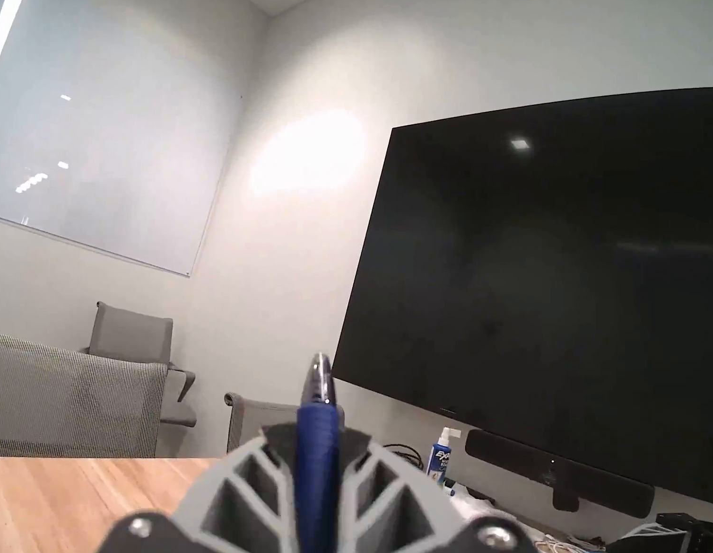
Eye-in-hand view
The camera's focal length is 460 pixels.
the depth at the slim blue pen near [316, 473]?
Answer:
0.10 m
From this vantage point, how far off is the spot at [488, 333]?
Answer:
1.28 m
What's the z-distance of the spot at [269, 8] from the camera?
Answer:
2.90 m
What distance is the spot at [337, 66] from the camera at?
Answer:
2.32 m
